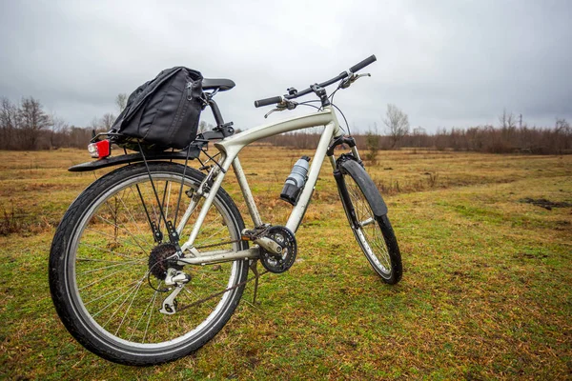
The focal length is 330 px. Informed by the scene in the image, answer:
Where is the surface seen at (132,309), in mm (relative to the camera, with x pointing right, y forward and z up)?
(-1254, 2664, -973)

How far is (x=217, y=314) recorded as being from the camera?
2352 mm

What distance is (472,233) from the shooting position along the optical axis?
4859 mm

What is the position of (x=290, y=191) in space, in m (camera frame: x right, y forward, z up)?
(0.04, 2.69, -0.01)

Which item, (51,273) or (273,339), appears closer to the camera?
(51,273)

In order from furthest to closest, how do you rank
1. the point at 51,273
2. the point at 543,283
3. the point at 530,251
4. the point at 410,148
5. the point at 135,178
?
the point at 410,148, the point at 530,251, the point at 543,283, the point at 135,178, the point at 51,273

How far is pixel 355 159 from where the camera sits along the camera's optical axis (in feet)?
10.4

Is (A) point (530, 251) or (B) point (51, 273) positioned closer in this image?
(B) point (51, 273)

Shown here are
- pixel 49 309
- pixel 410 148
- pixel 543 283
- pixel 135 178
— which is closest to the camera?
pixel 135 178

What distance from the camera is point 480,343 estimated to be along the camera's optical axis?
2240 mm

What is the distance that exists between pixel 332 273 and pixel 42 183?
44.1 ft

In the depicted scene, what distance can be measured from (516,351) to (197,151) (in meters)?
2.54

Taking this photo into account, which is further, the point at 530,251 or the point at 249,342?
the point at 530,251

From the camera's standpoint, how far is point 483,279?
3.21m

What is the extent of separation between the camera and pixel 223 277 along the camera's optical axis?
3.29 m

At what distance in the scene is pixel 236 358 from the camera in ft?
6.91

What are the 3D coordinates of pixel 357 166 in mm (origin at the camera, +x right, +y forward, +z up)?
(673, 3037, 227)

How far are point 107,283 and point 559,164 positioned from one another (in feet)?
95.9

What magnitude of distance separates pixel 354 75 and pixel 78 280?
3253mm

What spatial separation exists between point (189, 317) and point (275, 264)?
2.60 feet

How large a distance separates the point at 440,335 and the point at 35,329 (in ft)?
9.60

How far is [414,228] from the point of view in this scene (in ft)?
17.0

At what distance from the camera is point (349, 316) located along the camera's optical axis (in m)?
2.59
